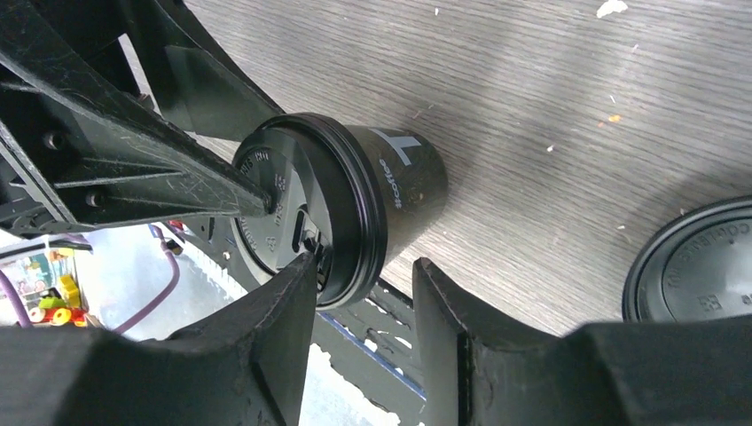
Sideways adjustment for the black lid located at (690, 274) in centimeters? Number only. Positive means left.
-13.5

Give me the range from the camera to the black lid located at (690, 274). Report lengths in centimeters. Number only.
15.7

